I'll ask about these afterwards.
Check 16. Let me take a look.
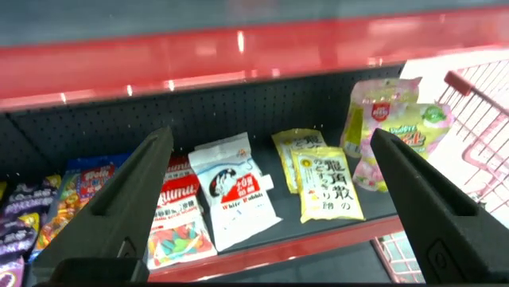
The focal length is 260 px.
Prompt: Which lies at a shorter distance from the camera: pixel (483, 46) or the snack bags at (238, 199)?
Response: pixel (483, 46)

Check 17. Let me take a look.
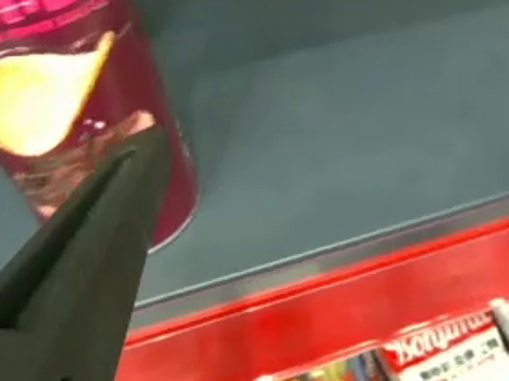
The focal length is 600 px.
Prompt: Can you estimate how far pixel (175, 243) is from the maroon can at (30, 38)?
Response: 10.4 cm

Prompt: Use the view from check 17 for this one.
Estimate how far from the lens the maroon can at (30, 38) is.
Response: 18.4 cm

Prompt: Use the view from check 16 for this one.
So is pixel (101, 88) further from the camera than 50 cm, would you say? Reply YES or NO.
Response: NO

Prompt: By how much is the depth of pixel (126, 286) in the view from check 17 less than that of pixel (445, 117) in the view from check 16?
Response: 39.3 cm

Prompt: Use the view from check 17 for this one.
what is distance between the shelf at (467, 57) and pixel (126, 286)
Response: 26.2 cm

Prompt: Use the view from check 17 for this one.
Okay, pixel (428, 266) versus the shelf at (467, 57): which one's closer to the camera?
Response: pixel (428, 266)

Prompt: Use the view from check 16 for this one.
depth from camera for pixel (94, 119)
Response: 57.1 cm

